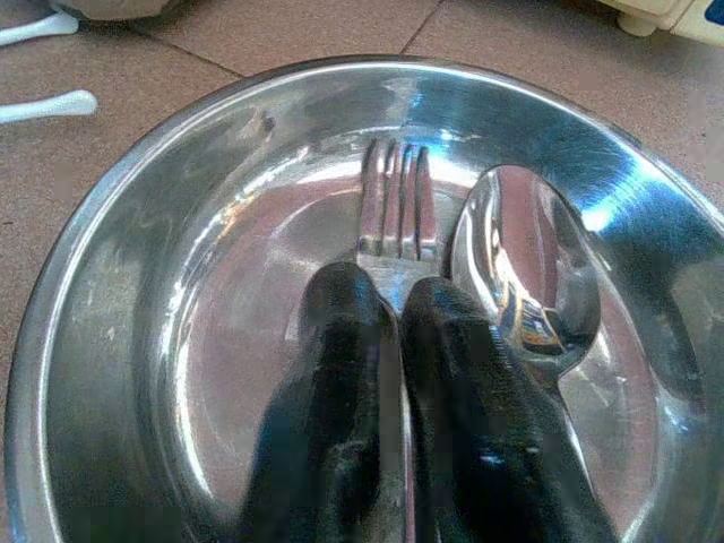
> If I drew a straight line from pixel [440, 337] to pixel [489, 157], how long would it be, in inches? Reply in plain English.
Measured point to point, pixel [440, 337] and pixel [489, 157] are 3.9 inches apart.
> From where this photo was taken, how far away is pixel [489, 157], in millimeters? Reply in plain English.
From the viewpoint of this photo, pixel [489, 157] is 154 millimeters away.
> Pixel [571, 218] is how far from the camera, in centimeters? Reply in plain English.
From the viewpoint of this photo, pixel [571, 218] is 14.6 centimeters away.
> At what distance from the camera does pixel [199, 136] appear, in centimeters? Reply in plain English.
Along the camera's viewing axis, pixel [199, 136] is 12.1 centimeters out.
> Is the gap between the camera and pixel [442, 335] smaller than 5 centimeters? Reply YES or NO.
NO.
